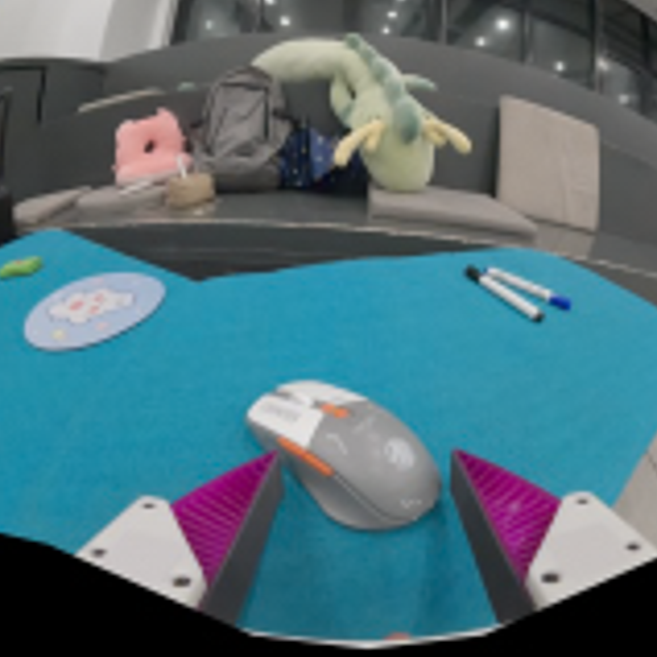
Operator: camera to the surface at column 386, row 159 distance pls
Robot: Its depth is about 91.5 cm.
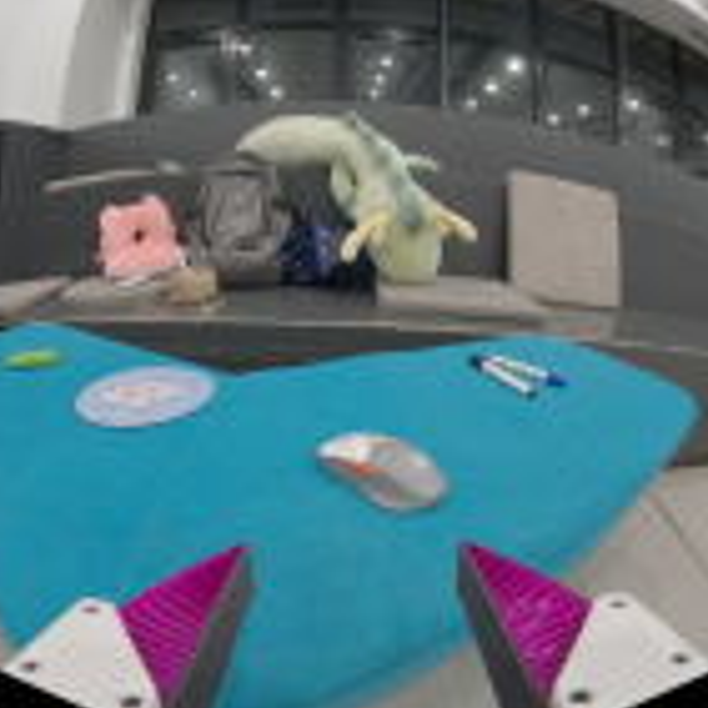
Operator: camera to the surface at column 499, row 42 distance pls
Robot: Its depth is about 246.5 cm.
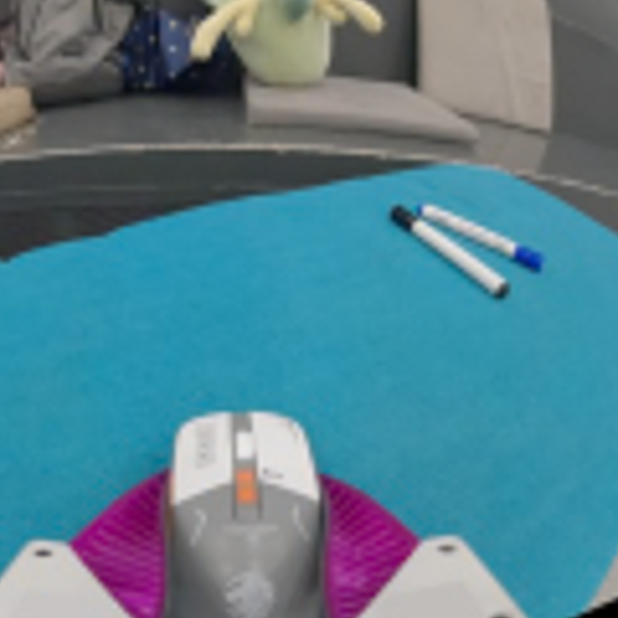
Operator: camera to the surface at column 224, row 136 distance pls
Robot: Its depth is about 66.6 cm.
